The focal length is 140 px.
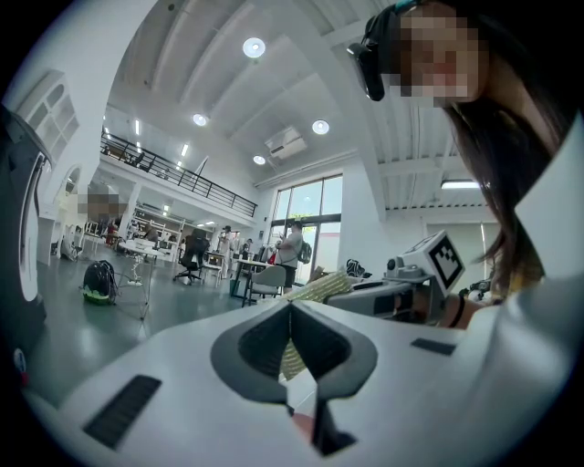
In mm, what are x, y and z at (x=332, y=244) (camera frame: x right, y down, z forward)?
(1377, 386, 4269)

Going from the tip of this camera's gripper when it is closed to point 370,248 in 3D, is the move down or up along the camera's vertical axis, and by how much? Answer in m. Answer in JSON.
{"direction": "down", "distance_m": 0.354}

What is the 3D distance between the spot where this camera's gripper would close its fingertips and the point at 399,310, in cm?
11.9

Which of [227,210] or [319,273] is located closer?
[319,273]

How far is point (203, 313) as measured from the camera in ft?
4.66

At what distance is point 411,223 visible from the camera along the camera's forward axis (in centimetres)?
272.0

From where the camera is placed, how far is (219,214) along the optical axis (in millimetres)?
5426

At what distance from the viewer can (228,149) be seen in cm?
547.1

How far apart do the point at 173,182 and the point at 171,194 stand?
0.45 m

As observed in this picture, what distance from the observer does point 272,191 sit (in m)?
6.43

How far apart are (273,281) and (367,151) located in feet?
6.90

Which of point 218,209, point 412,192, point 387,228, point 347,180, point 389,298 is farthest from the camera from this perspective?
point 218,209

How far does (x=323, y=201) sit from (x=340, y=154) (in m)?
1.74

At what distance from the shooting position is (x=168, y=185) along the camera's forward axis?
12.440ft

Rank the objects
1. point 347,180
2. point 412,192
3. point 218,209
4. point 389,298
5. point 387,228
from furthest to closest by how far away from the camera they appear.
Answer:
point 218,209
point 347,180
point 387,228
point 412,192
point 389,298

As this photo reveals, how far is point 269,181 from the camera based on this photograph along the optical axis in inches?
246.79

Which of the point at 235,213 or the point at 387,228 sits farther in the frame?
the point at 235,213

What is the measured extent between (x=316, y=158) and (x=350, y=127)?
3973mm

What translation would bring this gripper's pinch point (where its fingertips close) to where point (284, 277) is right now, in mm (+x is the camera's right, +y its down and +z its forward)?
(-77, 523, 1597)

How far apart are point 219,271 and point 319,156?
5069mm

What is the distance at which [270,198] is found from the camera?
6.38 m

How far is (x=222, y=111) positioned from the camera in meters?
3.98

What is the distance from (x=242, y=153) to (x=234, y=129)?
1.34 meters

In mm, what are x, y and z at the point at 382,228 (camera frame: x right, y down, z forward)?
(2422, -115, 3167)

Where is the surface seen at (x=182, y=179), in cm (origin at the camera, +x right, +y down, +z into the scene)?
(-412.2, -206.5, 427.1)

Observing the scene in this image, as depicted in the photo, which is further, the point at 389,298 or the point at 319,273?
the point at 319,273

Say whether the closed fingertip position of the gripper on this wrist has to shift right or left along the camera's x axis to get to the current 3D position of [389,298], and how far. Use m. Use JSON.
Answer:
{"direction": "right", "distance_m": 0.100}
